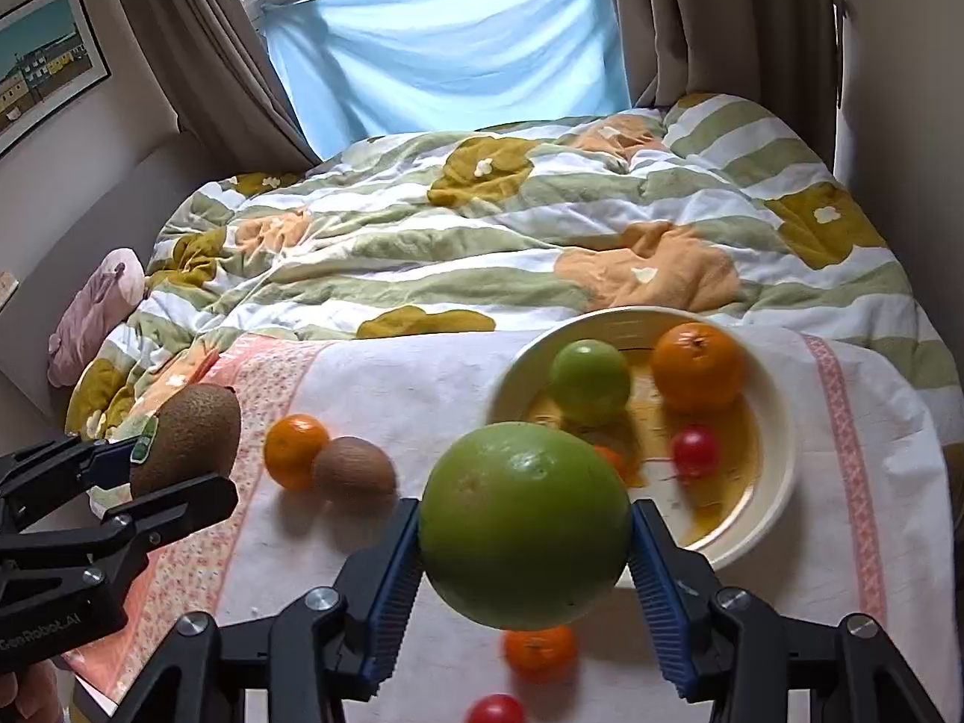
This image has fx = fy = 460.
<question>If the image were wrongly displayed as its mirror image, which way would one look from the brown kiwi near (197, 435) to find the green apple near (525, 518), right or left?</question>
<answer>Left.</answer>
<question>Suppose we store range-from-camera for the green apple and the brown kiwi. Which gets the minimum of the two ranges, the green apple or the brown kiwi?</question>
<answer>The green apple.</answer>
<question>Going to the brown kiwi after the red tomato near (496, 721), would the gripper head right or left?</question>
<answer>Left.</answer>
